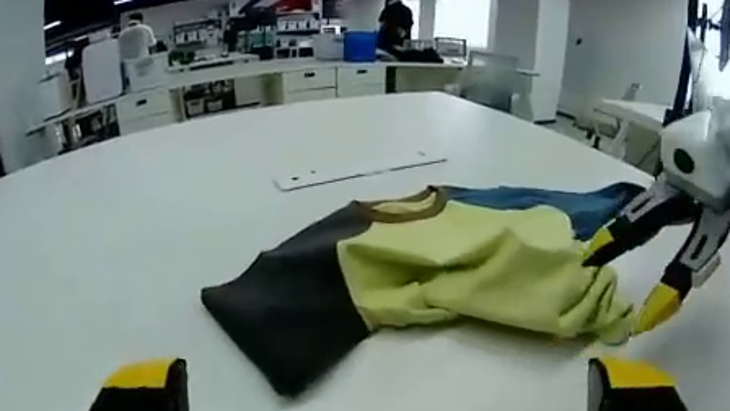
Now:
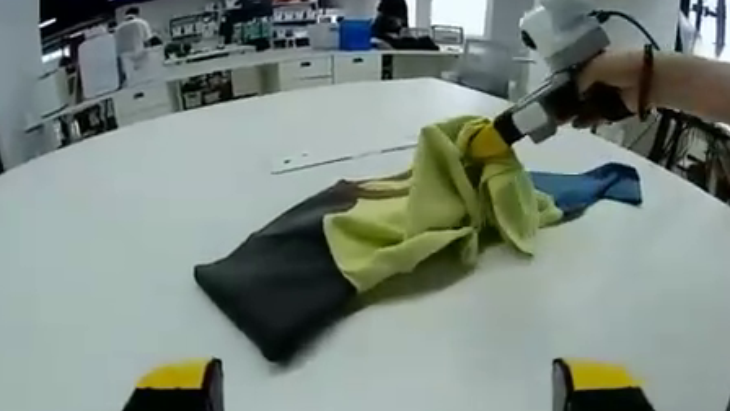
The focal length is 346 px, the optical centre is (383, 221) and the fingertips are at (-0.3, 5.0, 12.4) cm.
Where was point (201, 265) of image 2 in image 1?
[208, 287]
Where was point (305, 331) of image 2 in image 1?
[318, 364]
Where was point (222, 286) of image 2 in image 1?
[230, 310]
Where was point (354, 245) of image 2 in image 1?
[369, 273]
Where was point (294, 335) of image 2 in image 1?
[305, 367]
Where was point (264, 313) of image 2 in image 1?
[274, 341]
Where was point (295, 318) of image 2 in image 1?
[307, 348]
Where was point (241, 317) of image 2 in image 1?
[250, 345]
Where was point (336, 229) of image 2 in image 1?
[350, 255]
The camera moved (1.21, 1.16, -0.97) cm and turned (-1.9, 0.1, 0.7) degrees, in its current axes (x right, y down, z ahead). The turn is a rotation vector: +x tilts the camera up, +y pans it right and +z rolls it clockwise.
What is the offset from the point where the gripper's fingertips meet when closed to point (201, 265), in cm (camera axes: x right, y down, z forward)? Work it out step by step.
Match in image 1: (208, 287)
Lens distortion: too large to triangulate
Estimated depth: about 27.9 cm
Right of the camera: about -16.5 cm
Down from the camera: about 4.0 cm
Offset = (right, down, depth) - fingertips = (-16.5, 4.0, 27.9) - (-0.3, 5.0, 12.4) = (-16.2, -1.0, 15.5) cm
Between the fingers? no
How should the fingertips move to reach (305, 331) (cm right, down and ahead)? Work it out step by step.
Match in image 1: (318, 364)
Lens distortion: too large to triangulate
Estimated depth: about 23.0 cm
Right of the camera: about -5.5 cm
Down from the camera: about 7.8 cm
Offset = (right, down, depth) - fingertips = (-5.5, 7.8, 23.0) - (-0.3, 5.0, 12.4) = (-5.2, 2.8, 10.6) cm
Between the fingers? no
